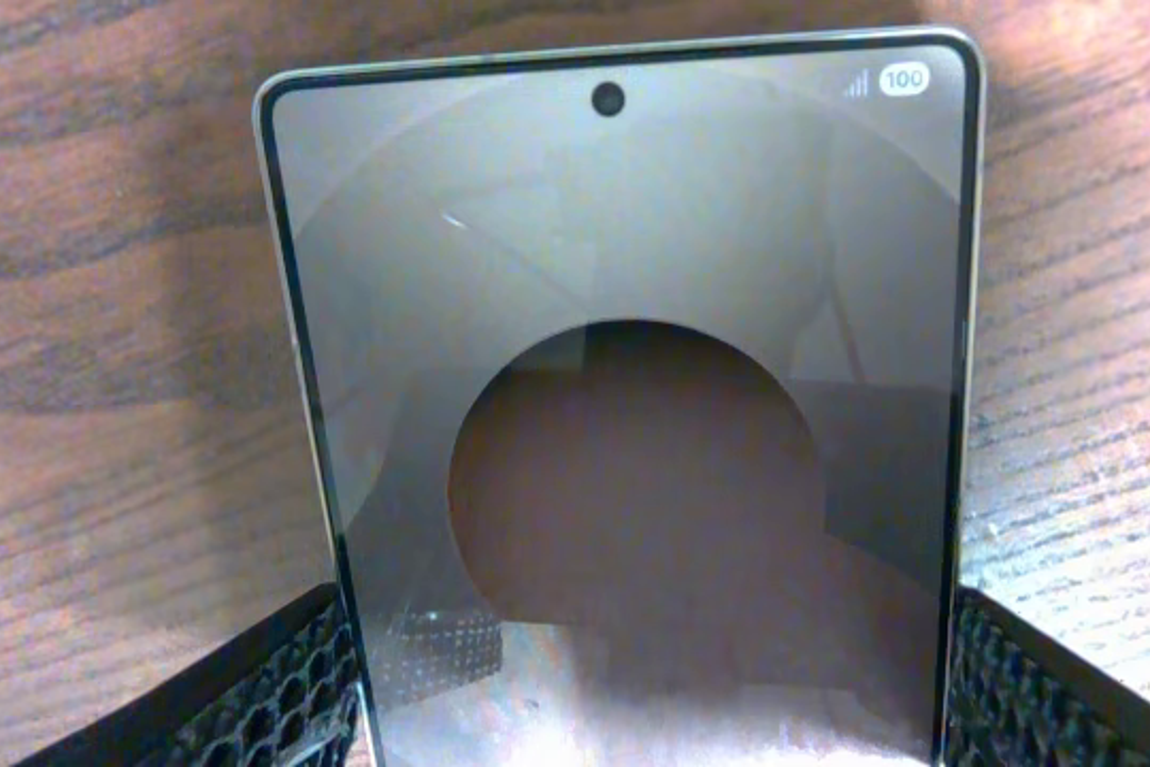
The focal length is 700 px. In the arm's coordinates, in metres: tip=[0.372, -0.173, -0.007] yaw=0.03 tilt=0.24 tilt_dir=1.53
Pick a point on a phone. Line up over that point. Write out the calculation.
Phone: pixel (627, 243)
Going straight down, the gripper lands at: (641, 630)
Offset right in the image: about -0.002 m
Offset up in the image: about 0.052 m
Image right, in the arm's axes = (cos(yaw), sin(yaw)) = (cos(0.03), sin(0.03)) = (1.000, 0.030)
Image up, in the arm's axes = (-sin(yaw), cos(yaw)) = (-0.030, 1.000)
Move = offset right * image right + offset up * image up = -0.002 * (1.000, 0.030) + 0.052 * (-0.030, 1.000) = (-0.004, 0.052) m
Target = tip + move = (0.372, -0.173) + (-0.004, 0.052) = (0.368, -0.121) m
Length of the move = sqrt((-0.004)^2 + 0.052^2) = 0.052 m
Lined up to begin with (within 0.02 m)? 0.052 >= 0.02, so no
